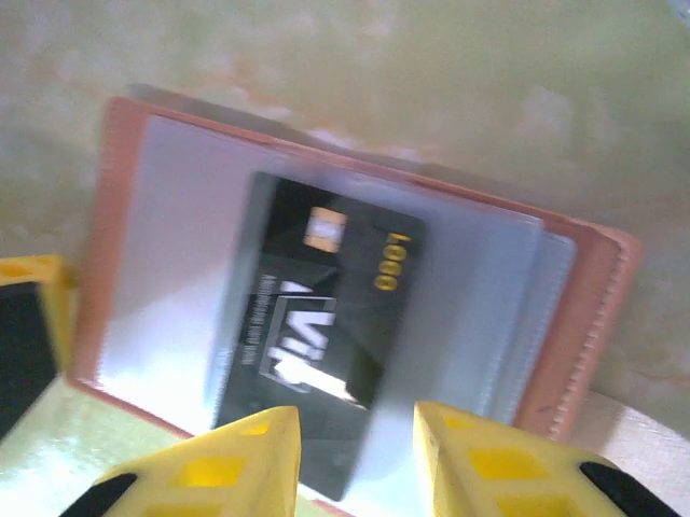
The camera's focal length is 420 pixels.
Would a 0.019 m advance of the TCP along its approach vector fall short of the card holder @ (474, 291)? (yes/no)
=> yes
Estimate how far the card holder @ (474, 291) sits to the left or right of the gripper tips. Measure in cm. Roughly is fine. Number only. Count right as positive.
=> +3
